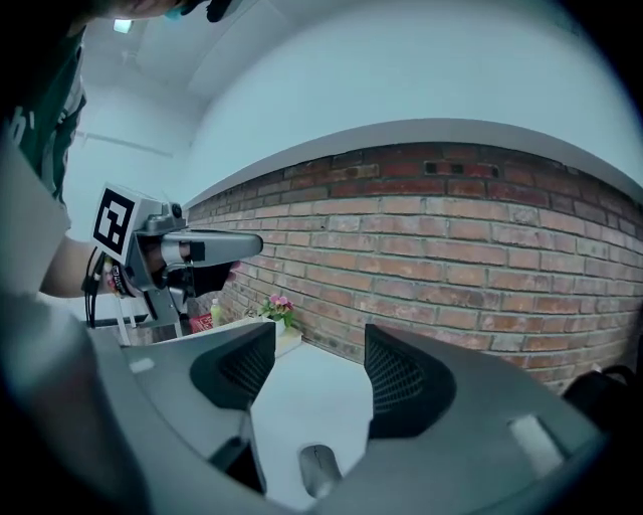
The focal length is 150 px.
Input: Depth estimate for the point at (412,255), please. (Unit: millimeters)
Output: Its depth is about 376 millimeters.
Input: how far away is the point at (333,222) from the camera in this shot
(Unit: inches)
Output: It's about 19.8 inches away.
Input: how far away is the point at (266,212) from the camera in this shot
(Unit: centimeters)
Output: It's roughly 68.0 centimeters from the lens.
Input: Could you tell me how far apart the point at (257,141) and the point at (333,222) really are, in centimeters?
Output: roughly 47.8 centimeters
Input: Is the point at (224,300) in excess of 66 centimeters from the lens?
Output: yes
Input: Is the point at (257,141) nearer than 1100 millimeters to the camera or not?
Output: yes
